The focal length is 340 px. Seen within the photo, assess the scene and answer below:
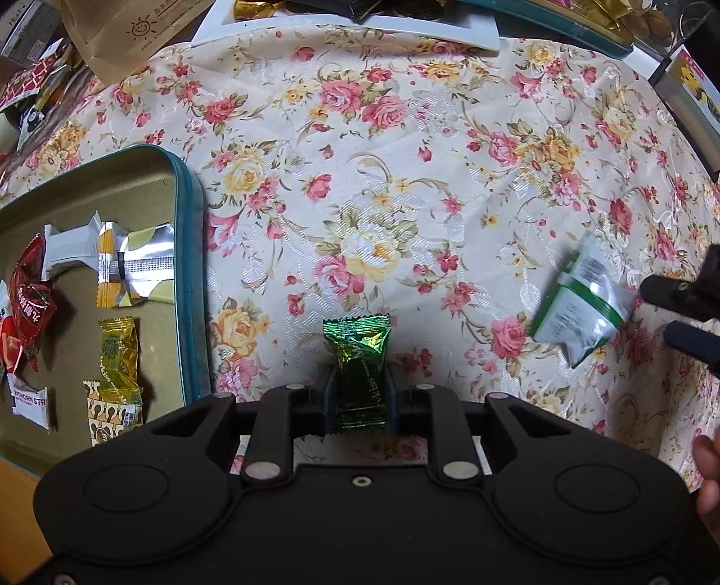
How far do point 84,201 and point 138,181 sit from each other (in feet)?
0.18

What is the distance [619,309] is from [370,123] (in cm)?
17.2

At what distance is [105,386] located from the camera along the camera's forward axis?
14.5cm

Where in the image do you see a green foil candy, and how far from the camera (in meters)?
(357, 355), 0.145 meters

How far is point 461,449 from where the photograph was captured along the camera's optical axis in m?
0.07

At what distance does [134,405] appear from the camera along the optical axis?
14.8cm

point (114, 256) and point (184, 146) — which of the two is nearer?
point (114, 256)

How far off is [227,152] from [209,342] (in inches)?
4.35

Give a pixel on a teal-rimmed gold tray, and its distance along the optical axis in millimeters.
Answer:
[191, 269], 149 millimeters

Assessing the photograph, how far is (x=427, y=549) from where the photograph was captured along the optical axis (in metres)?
0.04

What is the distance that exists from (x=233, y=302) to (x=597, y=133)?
0.26 meters

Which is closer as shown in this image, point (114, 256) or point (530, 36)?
point (114, 256)

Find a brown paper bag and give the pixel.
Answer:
(126,32)

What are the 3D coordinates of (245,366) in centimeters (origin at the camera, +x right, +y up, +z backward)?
(-6.1, -3.8, -16.3)

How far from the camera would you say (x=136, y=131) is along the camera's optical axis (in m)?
0.18

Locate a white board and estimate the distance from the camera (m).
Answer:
(315, 22), 0.168 m

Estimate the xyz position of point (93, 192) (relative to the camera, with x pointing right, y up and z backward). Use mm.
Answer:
(-186, 70, -168)

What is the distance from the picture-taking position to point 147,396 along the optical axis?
0.16m

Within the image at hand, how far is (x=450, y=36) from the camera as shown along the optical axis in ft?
0.56

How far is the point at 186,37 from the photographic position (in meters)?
0.18
